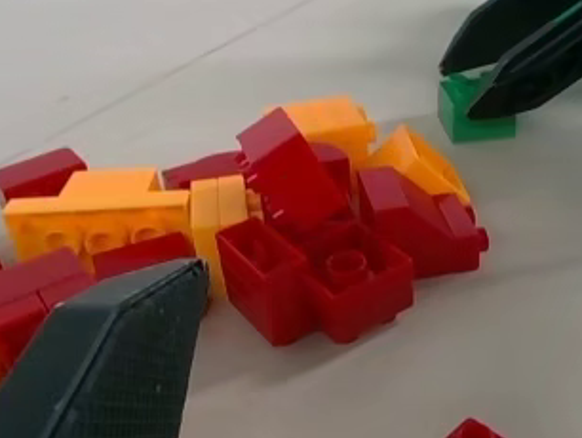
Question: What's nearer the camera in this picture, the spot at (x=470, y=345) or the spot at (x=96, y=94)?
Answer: The spot at (x=470, y=345).

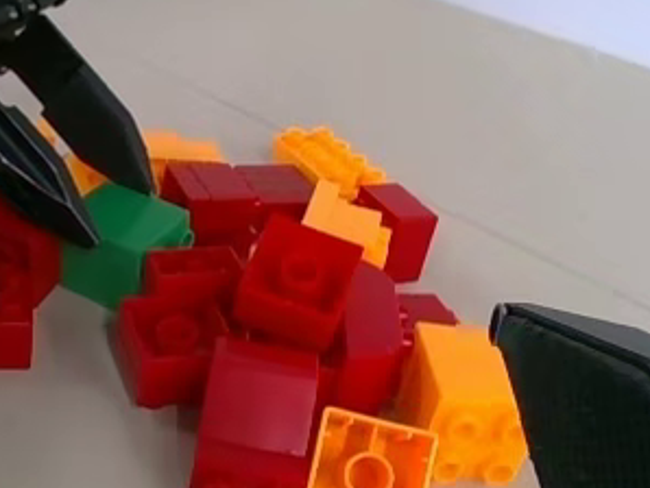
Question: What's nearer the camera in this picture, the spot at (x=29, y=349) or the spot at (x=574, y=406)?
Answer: The spot at (x=574, y=406).

